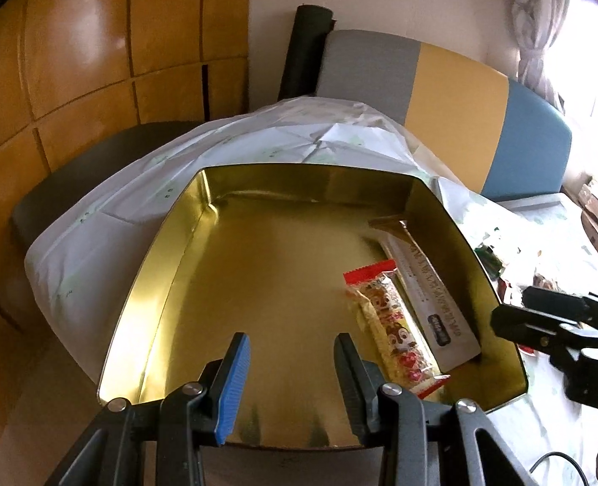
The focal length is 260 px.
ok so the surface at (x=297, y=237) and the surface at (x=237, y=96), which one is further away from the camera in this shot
surface at (x=237, y=96)
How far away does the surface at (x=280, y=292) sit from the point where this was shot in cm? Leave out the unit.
22.0
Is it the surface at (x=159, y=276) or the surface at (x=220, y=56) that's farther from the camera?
surface at (x=220, y=56)
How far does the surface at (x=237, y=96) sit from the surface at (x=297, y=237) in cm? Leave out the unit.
128.2
